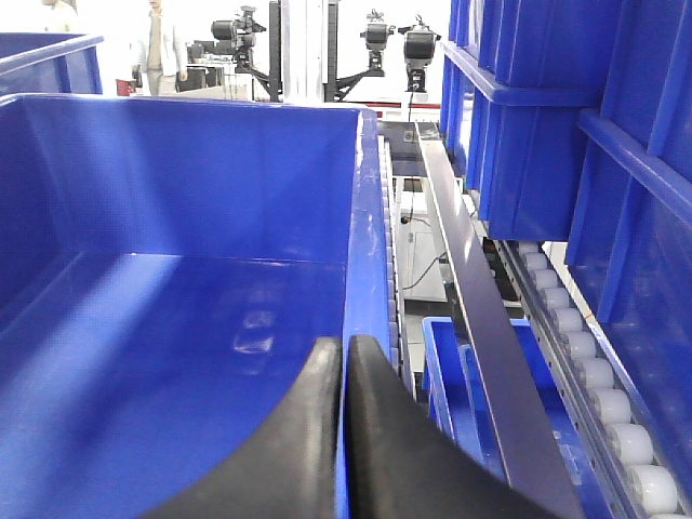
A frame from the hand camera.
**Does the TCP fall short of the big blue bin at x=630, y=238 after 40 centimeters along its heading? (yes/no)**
no

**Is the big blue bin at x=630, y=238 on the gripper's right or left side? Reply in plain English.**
With respect to the fingers, the big blue bin at x=630, y=238 is located on the right.

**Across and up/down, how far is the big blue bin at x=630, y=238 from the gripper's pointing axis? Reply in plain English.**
The in-plane displacement from the gripper axis to the big blue bin at x=630, y=238 amounts to 24.0 centimeters right and 8.7 centimeters down.

